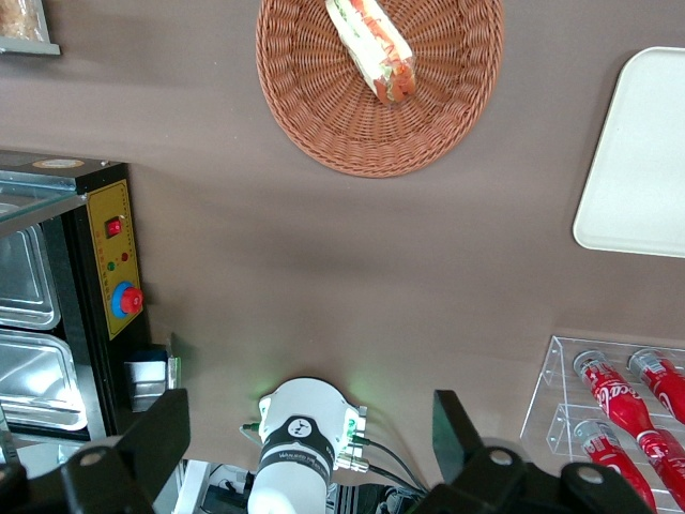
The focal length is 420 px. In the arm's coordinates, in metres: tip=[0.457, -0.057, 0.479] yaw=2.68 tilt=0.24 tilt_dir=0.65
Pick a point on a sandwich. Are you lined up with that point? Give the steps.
Sandwich: pixel (370, 44)
Going straight down, the gripper lands at: (369, 176)
Offset right in the picture ≈ 0.003 m
Offset up in the picture ≈ 0.162 m
Picture right, in the arm's axes = (cos(yaw), sin(yaw)) = (cos(2.68), sin(2.68)) = (-0.895, 0.445)
Picture up, in the arm's axes = (-sin(yaw), cos(yaw)) = (-0.445, -0.895)
Move = offset right × picture right + offset up × picture up = 0.003 × (-0.895, 0.445) + 0.162 × (-0.445, -0.895) = (-0.075, -0.144) m
Target = tip + move = (0.457, -0.057) + (-0.075, -0.144) = (0.382, -0.201) m
Length of the move = √((-0.075)² + (-0.144)²) = 0.162 m
Lined up (within 0.02 m)? 0.162 ≥ 0.02, so no
